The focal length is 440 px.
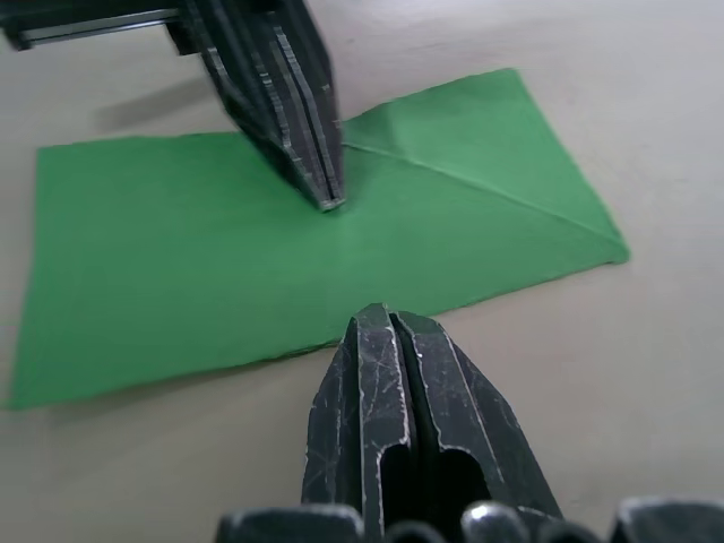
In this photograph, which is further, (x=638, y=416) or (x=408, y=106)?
(x=408, y=106)

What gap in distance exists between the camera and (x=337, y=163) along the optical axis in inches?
4.91

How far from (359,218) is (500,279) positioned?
44 mm

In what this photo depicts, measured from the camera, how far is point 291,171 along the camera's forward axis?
125mm

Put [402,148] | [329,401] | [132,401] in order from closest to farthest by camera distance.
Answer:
[329,401] → [132,401] → [402,148]

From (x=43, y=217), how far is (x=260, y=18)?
89mm

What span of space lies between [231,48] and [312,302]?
7.2 cm

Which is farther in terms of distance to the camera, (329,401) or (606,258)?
(606,258)

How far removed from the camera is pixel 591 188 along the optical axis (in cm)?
13.8

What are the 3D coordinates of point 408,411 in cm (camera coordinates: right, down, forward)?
(0.7, 2.0, 6.3)

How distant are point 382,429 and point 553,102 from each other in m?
0.149

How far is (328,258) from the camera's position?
0.124 m

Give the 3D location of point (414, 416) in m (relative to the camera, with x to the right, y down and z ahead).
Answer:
(0.007, 0.021, 0.063)

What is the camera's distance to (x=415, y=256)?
4.86 inches

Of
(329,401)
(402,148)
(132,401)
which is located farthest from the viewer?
(402,148)

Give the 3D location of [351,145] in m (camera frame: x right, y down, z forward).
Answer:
(-0.004, -0.040, 0.143)

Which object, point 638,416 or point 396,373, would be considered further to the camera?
point 638,416

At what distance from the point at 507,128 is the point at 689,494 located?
114mm

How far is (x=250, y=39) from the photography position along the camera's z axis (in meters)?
0.119

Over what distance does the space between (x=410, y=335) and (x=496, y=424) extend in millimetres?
21

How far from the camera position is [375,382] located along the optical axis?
0.066 meters

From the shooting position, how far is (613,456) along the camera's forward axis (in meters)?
0.100

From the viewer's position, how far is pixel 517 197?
134mm
